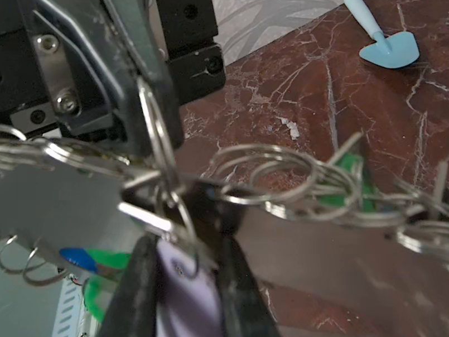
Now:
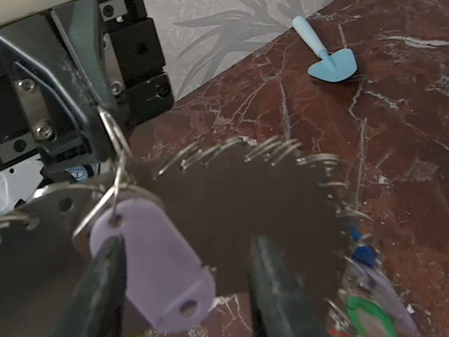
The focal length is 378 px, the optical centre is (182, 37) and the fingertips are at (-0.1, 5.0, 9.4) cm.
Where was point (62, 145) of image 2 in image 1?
[87, 123]
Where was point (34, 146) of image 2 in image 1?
[54, 119]
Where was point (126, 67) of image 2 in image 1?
[171, 33]
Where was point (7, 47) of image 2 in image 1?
out of view
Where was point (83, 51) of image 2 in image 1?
[122, 0]
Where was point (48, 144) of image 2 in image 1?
[70, 119]
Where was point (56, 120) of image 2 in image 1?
[82, 90]
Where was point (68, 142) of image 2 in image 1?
[94, 120]
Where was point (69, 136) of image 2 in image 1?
[97, 112]
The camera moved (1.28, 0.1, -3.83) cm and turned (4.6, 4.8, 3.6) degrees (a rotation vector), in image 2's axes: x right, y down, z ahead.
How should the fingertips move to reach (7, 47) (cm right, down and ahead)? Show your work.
In image 1: out of view, so can't triangulate
Estimated depth ≈ 15.6 cm
Right of the camera = (x - centre x) × depth / focal length = (7 - 182) × 15.6 / 378 = -7.2 cm
Down from the camera = (y - centre y) × depth / focal length = (47 - 37) × 15.6 / 378 = 0.4 cm
Offset = (right, down, depth) - fingertips = (-7.2, 0.4, 15.6) - (-0.1, 5.0, 9.4) = (-7.1, -4.6, 6.2) cm
Between the fingers? no
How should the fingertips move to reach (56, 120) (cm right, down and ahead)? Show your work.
In image 1: (82, 90)
Lens distortion: small, but non-square pixels can throw off triangulation
Estimated depth ≈ 16.8 cm
Right of the camera ≈ -5.6 cm
Down from the camera ≈ 3.4 cm
Offset = (right, down, depth) - fingertips = (-5.6, 3.4, 16.8) - (-0.1, 5.0, 9.4) = (-5.5, -1.6, 7.4) cm
Between the fingers? no
